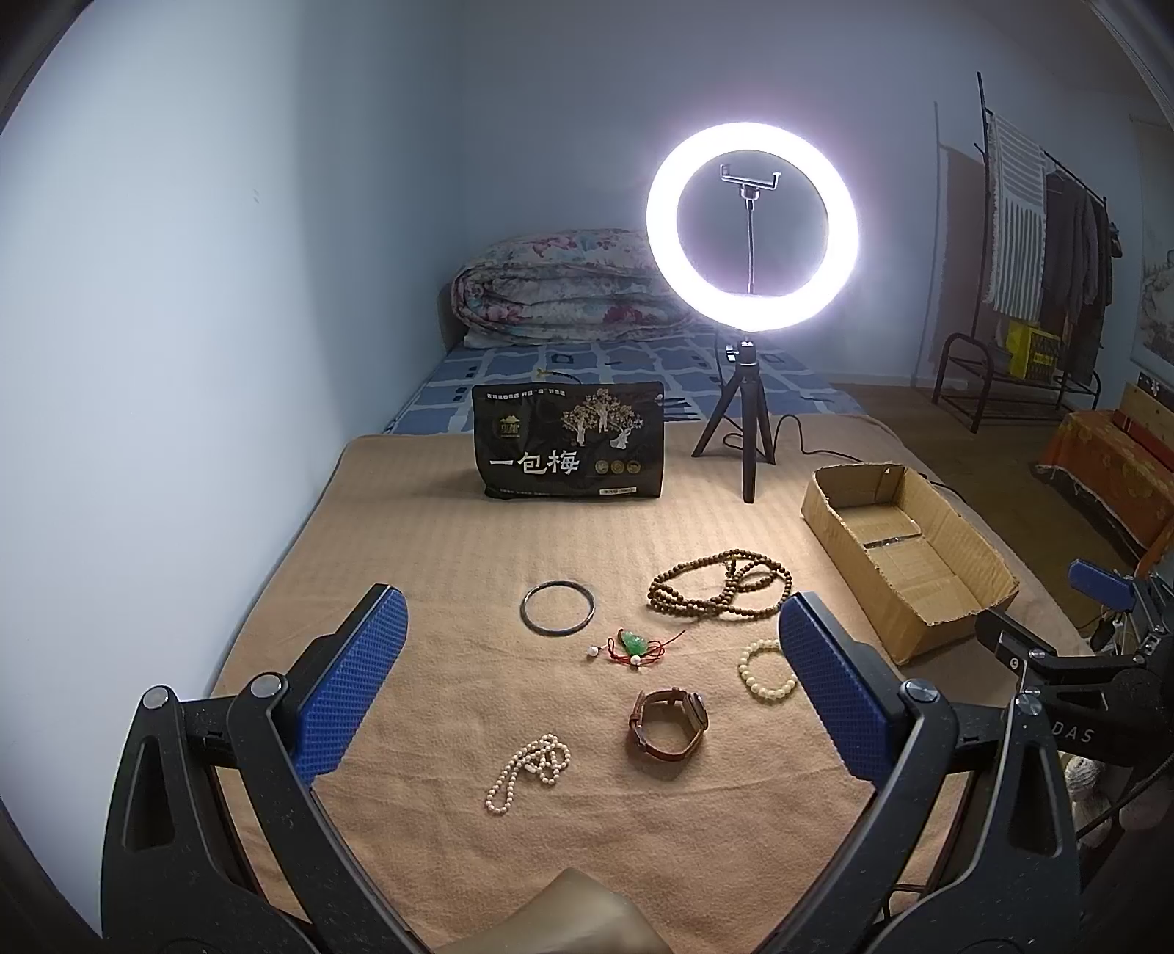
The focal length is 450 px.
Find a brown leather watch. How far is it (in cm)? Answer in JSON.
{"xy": [690, 700], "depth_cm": 30.3}
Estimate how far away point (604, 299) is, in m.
1.237
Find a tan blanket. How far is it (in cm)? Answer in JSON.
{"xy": [719, 839], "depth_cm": 21.4}
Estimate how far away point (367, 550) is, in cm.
48.1
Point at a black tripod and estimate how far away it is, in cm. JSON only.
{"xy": [743, 382], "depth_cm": 55.4}
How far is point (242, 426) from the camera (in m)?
0.406
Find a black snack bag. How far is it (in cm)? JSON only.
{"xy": [544, 439], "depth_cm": 55.4}
